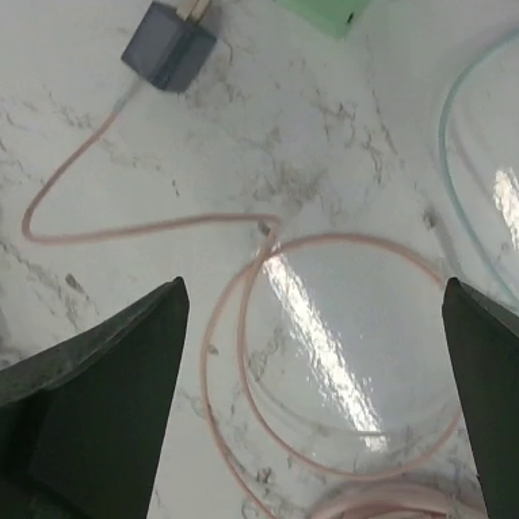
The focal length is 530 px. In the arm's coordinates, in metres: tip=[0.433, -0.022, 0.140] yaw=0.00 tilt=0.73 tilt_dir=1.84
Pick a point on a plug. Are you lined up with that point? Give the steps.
Plug: at (167, 50)
Where the gripper would land if lowered vertically: (372, 221)
Error right in the image ~ -0.093 m
Error up in the image ~ 0.082 m
Image right, in the arm's axes = (cos(yaw), sin(yaw)) = (cos(0.00), sin(0.00)) = (1.000, 0.000)
Image up, in the arm's axes = (-sin(yaw), cos(yaw)) = (0.000, 1.000)
Move = error right * image right + error up * image up = -0.093 * (1.000, 0.000) + 0.082 * (0.000, 1.000) = (-0.093, 0.082) m
New position = tip + move = (0.433, -0.022) + (-0.093, 0.082) = (0.340, 0.060) m
Length of the move = sqrt((-0.093)**2 + 0.082**2) = 0.124 m
Lined up (within 0.02 m)? 0.124 >= 0.02, so no
